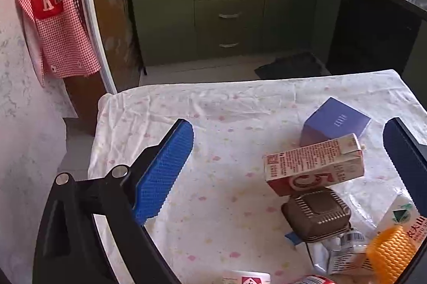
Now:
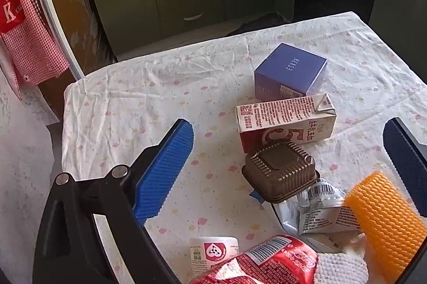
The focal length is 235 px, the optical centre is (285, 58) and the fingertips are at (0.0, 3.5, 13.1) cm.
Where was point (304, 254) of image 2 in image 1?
out of view
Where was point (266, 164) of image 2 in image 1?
[309, 207]
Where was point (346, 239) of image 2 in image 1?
[366, 282]
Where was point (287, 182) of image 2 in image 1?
[325, 225]
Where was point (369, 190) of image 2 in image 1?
[390, 247]
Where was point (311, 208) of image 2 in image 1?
[342, 252]
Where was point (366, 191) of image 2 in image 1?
[388, 247]
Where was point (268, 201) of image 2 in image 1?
[304, 241]
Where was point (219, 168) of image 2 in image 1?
[258, 207]
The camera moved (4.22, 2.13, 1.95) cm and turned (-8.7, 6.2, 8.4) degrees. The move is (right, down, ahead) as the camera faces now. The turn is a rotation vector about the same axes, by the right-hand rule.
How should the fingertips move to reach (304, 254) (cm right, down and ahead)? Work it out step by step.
Same point in image 1: out of view, so can't triangulate
Estimated depth ~ 14.0 cm
Right of the camera ~ 1.6 cm
Down from the camera ~ 15.9 cm
Offset = (right, down, depth) - fingertips = (1.6, 15.9, 14.0) - (0.0, 3.5, 13.1) = (1.6, 12.4, 0.9) cm
Would the fingertips close on that exact spot? no
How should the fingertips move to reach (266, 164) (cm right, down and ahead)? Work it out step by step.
Same point in image 1: (309, 207)
Lens distortion: too large to triangulate
Estimated depth ~ 22.0 cm
Right of the camera ~ -1.9 cm
Down from the camera ~ 10.7 cm
Offset = (right, down, depth) - fingertips = (-1.9, 10.7, 22.0) - (0.0, 3.5, 13.1) = (-1.9, 7.2, 8.9) cm
Would the fingertips close on that exact spot? no
